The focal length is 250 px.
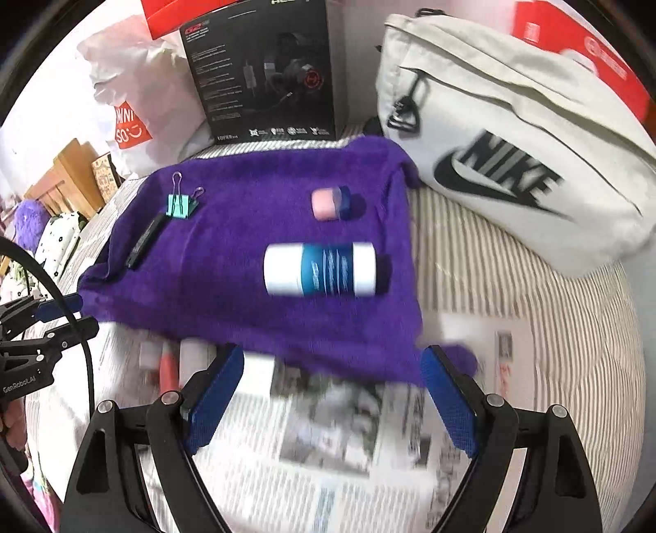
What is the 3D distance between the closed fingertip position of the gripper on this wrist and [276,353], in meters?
0.039

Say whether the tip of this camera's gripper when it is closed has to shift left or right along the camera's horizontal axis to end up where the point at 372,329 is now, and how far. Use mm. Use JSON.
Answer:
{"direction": "right", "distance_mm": 26}

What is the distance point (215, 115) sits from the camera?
0.301m

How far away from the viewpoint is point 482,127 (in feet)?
0.520

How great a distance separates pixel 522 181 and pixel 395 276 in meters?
0.146

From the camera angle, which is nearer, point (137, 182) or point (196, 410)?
point (196, 410)

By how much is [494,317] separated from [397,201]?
0.123m

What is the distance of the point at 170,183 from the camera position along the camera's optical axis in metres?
0.273

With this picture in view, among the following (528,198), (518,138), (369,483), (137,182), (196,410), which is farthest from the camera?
(137,182)

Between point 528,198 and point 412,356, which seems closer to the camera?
point 412,356

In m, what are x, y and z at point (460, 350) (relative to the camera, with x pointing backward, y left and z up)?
(-0.137, -0.078, -0.044)

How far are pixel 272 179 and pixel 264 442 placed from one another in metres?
0.257

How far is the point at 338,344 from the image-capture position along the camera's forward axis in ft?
0.446

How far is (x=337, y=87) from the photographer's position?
26.4cm

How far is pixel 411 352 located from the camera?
128 millimetres

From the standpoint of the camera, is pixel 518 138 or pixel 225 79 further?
pixel 225 79

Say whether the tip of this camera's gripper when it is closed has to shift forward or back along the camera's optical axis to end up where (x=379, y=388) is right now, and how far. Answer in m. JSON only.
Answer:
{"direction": "forward", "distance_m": 0.026}

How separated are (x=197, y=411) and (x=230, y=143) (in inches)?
16.22

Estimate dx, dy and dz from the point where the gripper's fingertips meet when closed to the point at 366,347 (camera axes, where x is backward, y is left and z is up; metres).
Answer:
(-0.005, -0.017, -0.001)

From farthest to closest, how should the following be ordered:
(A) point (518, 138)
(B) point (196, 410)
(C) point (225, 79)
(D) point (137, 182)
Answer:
(D) point (137, 182) → (C) point (225, 79) → (A) point (518, 138) → (B) point (196, 410)

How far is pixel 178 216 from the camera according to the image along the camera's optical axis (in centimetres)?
25.4

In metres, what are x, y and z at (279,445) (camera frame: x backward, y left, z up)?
(-0.139, 0.036, -0.110)

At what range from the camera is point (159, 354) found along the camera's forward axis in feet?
0.528

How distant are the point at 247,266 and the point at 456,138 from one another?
0.219 metres

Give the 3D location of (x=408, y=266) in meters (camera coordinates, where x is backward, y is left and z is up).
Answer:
(-0.163, -0.050, 0.009)

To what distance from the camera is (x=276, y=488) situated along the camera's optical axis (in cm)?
12.0

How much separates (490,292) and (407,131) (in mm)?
171
